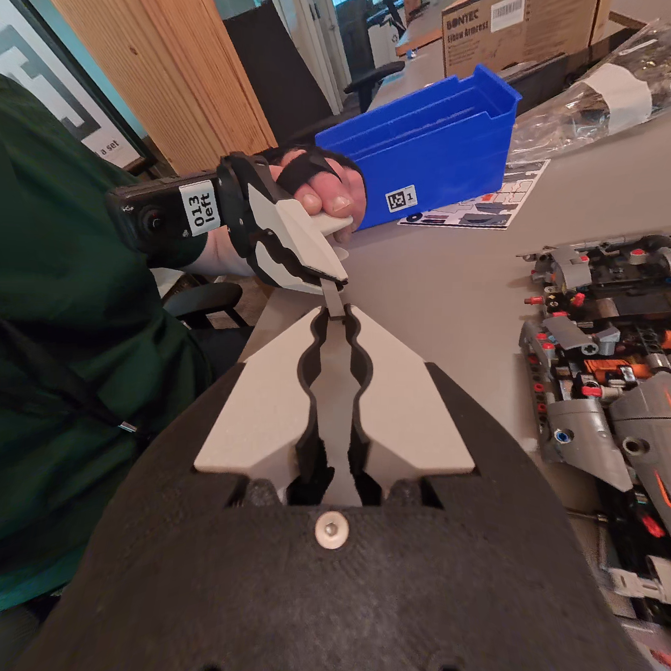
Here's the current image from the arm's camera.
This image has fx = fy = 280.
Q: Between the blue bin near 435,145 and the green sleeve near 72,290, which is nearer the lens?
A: the green sleeve
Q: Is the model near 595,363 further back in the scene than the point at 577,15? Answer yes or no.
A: no
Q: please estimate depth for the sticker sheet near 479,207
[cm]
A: 37.8 cm
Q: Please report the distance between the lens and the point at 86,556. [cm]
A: 4.9 cm
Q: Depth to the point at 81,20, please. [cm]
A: 44.2 cm
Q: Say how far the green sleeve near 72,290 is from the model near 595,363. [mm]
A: 432 mm
